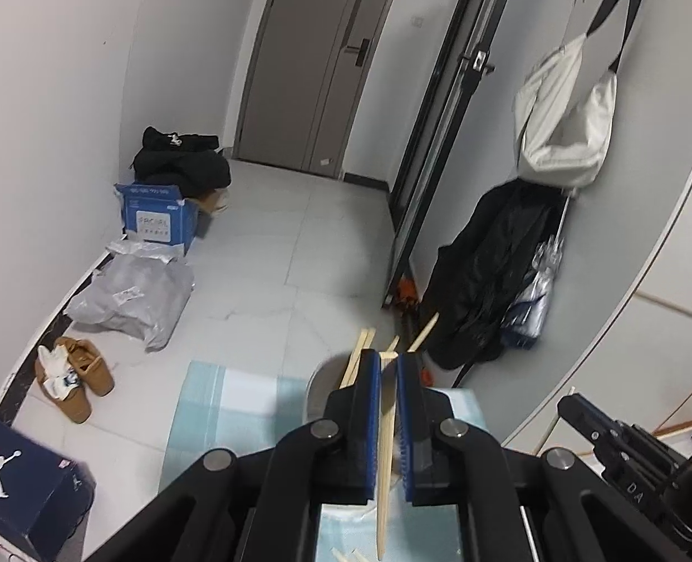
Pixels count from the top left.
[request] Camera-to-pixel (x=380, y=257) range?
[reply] Around 1.73 m.
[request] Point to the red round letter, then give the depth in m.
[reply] I can't spot any red round letter.
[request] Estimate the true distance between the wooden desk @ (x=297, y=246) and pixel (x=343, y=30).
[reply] There isn't a wooden desk in this view.
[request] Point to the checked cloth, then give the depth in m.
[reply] (x=200, y=417), 0.39 m
